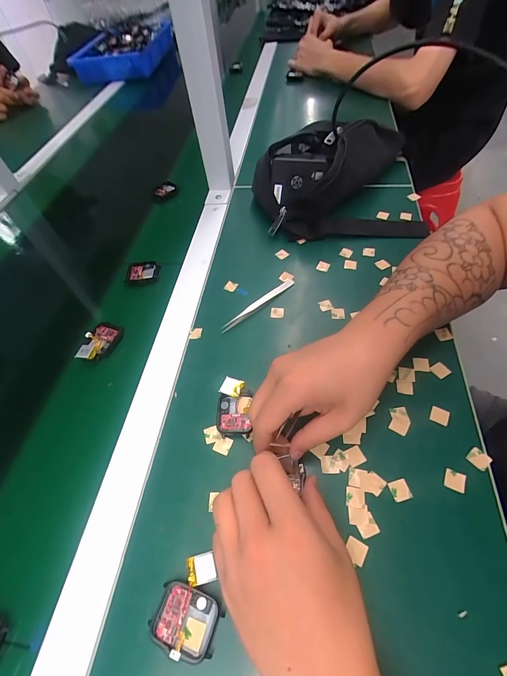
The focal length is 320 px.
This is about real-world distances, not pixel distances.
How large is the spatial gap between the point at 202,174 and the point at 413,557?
0.585m

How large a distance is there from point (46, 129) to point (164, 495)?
4.344ft

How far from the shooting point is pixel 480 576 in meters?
0.234

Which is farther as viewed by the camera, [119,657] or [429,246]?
[429,246]

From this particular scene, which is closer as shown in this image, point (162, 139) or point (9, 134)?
point (9, 134)

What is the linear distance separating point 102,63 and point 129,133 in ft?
0.696

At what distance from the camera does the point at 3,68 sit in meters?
0.926

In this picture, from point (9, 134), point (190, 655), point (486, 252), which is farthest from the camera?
point (9, 134)

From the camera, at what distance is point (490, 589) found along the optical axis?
0.229 m

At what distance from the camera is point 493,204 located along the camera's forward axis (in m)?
0.339

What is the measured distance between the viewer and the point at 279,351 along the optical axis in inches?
14.11

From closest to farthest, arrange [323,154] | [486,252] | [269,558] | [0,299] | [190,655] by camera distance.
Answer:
[269,558], [190,655], [486,252], [323,154], [0,299]

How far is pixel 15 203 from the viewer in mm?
669

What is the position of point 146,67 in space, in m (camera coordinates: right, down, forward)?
(-0.352, -0.891, 1.038)

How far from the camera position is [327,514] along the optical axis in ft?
0.785

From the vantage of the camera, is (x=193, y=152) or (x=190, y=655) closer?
(x=190, y=655)

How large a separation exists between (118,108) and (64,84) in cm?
20.9

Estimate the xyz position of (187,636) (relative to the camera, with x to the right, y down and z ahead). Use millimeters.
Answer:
(-47, 210, 222)

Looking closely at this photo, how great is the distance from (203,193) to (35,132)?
0.914 meters

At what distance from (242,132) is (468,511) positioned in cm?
98.7

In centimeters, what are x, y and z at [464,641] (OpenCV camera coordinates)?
(14.2, 20.5, 21.3)

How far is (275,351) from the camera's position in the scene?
0.357m

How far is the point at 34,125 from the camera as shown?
41.16 inches
